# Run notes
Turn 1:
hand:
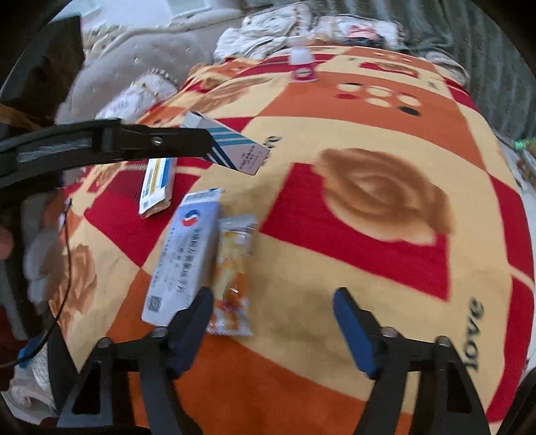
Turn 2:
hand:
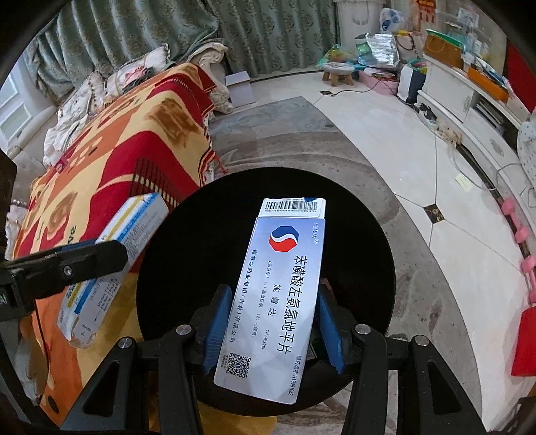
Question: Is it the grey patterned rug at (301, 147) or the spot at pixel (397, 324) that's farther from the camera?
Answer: grey patterned rug at (301, 147)

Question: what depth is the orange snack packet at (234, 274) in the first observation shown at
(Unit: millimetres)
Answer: 135

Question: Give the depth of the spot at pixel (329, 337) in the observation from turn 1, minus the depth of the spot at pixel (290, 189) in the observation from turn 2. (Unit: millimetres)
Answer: -71

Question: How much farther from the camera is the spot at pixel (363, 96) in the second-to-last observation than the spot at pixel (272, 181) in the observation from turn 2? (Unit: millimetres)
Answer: 63

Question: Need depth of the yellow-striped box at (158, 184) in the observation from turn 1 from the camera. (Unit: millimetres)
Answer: 207

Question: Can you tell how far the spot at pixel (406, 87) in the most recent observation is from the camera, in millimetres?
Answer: 954

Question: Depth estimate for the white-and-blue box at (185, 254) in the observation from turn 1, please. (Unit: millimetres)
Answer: 149

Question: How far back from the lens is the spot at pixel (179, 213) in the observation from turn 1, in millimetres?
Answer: 176

